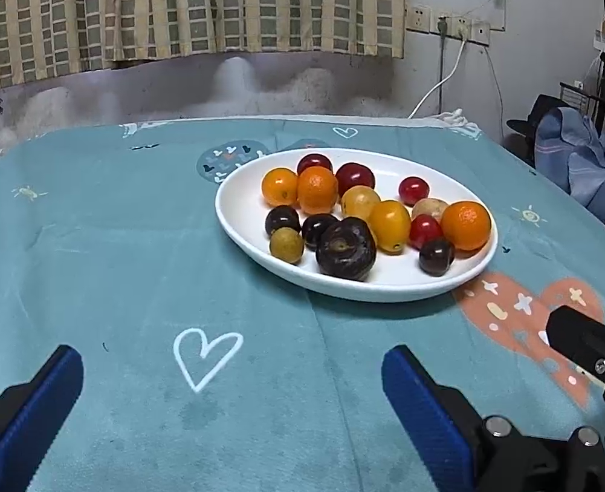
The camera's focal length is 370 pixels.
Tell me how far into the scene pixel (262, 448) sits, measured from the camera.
approx. 0.165m
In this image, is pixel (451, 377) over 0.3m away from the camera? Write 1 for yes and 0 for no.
0
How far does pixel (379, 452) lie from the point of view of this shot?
approx. 0.166m
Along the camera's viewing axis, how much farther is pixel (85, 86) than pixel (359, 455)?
approx. 0.762m
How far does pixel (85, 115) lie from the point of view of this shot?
approx. 0.975m
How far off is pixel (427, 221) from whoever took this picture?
approx. 0.301m
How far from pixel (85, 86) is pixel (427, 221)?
approx. 1.092m
